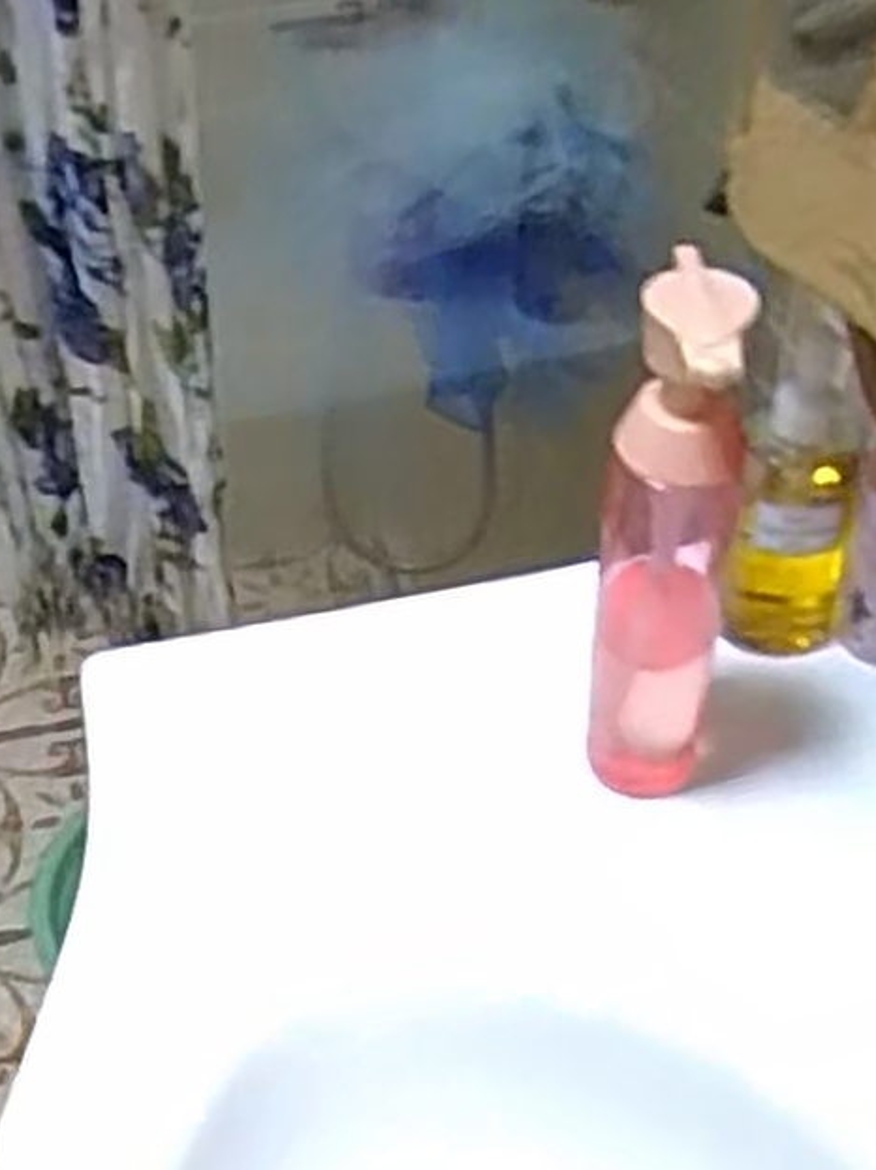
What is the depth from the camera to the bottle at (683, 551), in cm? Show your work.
Opposite edges: (698, 248), (629, 797)
Actual size across the view ≈ 21.9 cm
Size in the image = √((698 − 629)² + (797 − 248)²) = 553 px
Focal length ≈ 1500 px
Depth = focal length × actual size ÷ size in the image = 1500 × 21.9 ÷ 553 = 59.4 cm
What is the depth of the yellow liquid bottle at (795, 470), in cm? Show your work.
Opposite edges: (829, 306), (768, 656)
Actual size across the view ≈ 15.9 cm
Size in the image = √((829 − 768)² + (656 − 306)²) = 355 px
Depth = focal length × actual size ÷ size in the image = 1500 × 15.9 ÷ 355 = 67.2 cm
